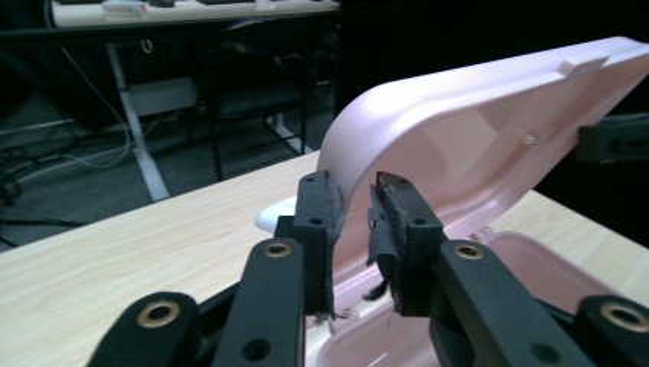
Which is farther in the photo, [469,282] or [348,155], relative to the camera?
[348,155]

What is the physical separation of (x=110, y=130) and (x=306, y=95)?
1.138 metres

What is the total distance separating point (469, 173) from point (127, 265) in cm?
38.4

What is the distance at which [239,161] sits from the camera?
1690 mm

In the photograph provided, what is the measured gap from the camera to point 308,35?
1.232 m

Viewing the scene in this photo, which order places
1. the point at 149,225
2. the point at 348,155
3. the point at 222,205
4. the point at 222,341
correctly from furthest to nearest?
the point at 222,205, the point at 149,225, the point at 348,155, the point at 222,341

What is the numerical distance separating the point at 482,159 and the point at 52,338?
416 millimetres

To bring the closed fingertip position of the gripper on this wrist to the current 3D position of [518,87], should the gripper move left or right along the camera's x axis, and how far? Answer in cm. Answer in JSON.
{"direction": "right", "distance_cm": 6.2}

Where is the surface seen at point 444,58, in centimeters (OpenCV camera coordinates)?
(40.1, -41.8, 110.6)

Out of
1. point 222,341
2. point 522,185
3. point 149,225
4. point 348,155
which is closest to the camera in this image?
point 222,341

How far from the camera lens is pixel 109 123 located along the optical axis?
68.47 inches

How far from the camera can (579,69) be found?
0.143 meters

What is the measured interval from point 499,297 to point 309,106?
2.284 metres

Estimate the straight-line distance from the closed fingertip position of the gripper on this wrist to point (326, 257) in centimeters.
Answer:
3.8

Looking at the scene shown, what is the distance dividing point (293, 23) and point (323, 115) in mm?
1072

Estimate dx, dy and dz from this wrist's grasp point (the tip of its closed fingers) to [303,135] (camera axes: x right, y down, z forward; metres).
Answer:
(-0.112, -0.246, 1.524)

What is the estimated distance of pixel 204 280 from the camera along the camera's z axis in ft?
1.243

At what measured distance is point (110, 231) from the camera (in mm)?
433

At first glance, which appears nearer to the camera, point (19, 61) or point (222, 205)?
point (222, 205)

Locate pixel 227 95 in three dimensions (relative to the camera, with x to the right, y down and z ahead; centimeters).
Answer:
(-38.1, -34.5, 129.7)

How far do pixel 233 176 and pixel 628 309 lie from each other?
1.602 m

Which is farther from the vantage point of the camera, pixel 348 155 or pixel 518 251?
pixel 518 251

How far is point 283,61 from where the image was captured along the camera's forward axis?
56.63 inches

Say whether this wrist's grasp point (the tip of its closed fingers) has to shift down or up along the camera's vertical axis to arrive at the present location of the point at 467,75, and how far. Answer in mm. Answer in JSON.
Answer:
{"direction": "up", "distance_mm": 47}

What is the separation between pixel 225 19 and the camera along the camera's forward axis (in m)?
1.034

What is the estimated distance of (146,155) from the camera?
159.4 cm

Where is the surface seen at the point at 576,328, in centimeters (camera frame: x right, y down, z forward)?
(4.4, 2.5, 5.8)
